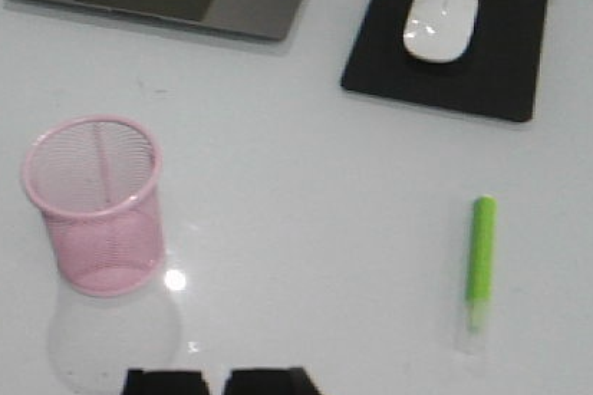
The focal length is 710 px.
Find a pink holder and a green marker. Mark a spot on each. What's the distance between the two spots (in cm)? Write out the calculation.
Pink holder: pixel (89, 173), depth ≈ 51.0 cm
Green marker: pixel (486, 206), depth ≈ 52.4 cm
Difference in the image plane ≈ 29.2 cm
Depth difference = 52.4 - 51.0 = 1.4 cm
Straight-line distance = √(difference in the image plane² + depth difference²) = √(29.2² + 1.4²) = 29.2 cm
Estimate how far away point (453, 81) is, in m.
0.62
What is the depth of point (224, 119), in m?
0.61
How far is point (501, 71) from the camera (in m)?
0.63
